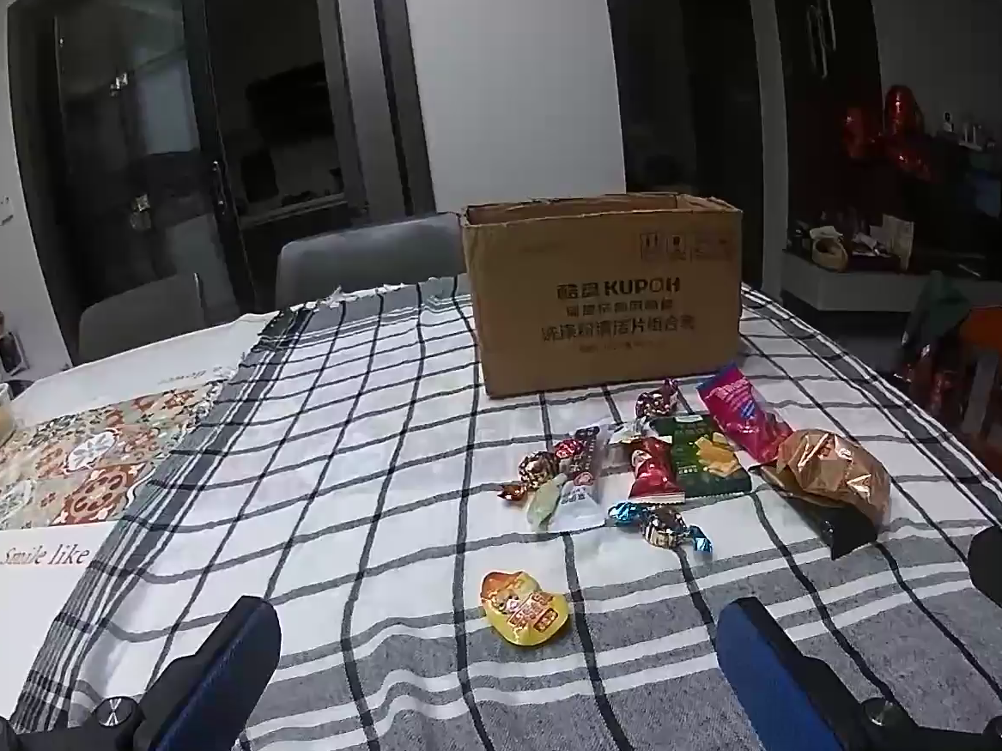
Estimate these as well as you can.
**Which is nearer to us in this shot, the checked tablecloth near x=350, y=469 or the green packet near x=707, y=457? Use a full sentence.**
Comparing the checked tablecloth and the green packet near x=707, y=457, the smaller distance from the camera belongs to the green packet.

**Judging by the image, how wide do you think the yellow packet near x=526, y=608 is? Use a full sentence.**
The real-world width of the yellow packet near x=526, y=608 is close to 33mm.

**How far does the camera sit from the patterned mat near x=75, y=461? Use a full sentence.**
The range from the camera to the patterned mat is 487mm.

**Based on this photo, what's the distance between the gold-brown bag near x=835, y=474 and the open cardboard box near x=604, y=298? Use a full sentence.**
Measured point to point, the gold-brown bag near x=835, y=474 and the open cardboard box are 231mm apart.

